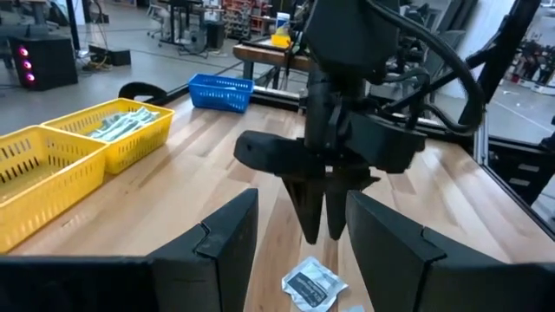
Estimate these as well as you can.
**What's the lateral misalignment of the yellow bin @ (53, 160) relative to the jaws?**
left 0.316 m

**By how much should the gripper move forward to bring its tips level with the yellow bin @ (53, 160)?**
0.254 m

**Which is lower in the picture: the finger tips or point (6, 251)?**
point (6, 251)

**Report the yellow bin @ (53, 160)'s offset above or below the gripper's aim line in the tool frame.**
down 0.075 m

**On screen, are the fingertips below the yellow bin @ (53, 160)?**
yes

